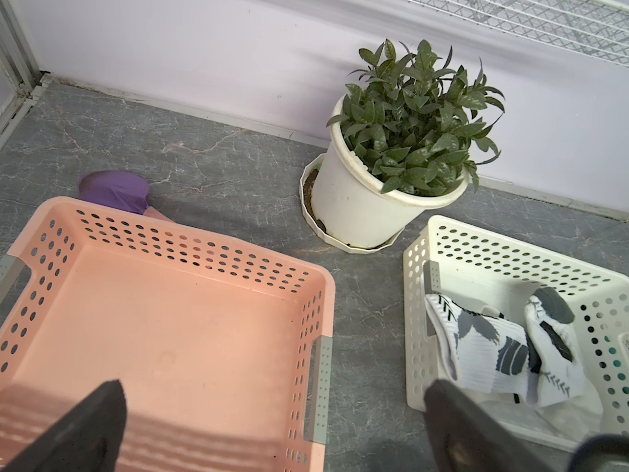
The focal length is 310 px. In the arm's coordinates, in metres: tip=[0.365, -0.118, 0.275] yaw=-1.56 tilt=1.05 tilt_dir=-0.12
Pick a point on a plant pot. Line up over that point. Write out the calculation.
Plant pot: pixel (361, 215)
Going straight down, the gripper lands at: (212, 424)
Gap right in the picture ≈ 0.151 m
Gap up in the picture ≈ 0.198 m
Picture right, in the arm's axes = (cos(yaw), sin(yaw)) = (cos(-1.56), sin(-1.56)) = (0.011, -1.000)
Picture up, in the arm's axes = (-sin(yaw), cos(yaw)) = (1.000, 0.011)
Move = gap right * picture right + gap up * picture up = 0.151 * (0.011, -1.000) + 0.198 * (1.000, 0.011) = (0.200, -0.149) m
Target = tip + move = (0.365, -0.118) + (0.200, -0.149) = (0.565, -0.267) m
Length of the move = sqrt(0.200^2 + (-0.149)^2) = 0.249 m
Lined up to begin with (within 0.02 m)? 0.249 >= 0.02, so no
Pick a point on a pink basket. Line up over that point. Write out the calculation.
Pink basket: pixel (159, 305)
Going straight down, the gripper lands at: (212, 424)
Gap right in the picture ≈ -0.070 m
Gap up in the picture ≈ 0.109 m
Picture right, in the arm's axes = (cos(yaw), sin(yaw)) = (cos(-1.56), sin(-1.56)) = (0.011, -1.000)
Picture up, in the arm's axes = (-sin(yaw), cos(yaw)) = (1.000, 0.011)
Move = gap right * picture right + gap up * picture up = -0.070 * (0.011, -1.000) + 0.109 * (1.000, 0.011) = (0.108, 0.071) m
Target = tip + move = (0.365, -0.118) + (0.108, 0.071) = (0.473, -0.047) m
Length of the move = sqrt(0.108^2 + 0.071^2) = 0.129 m
Lined up to begin with (within 0.02 m)? 0.129 >= 0.02, so no
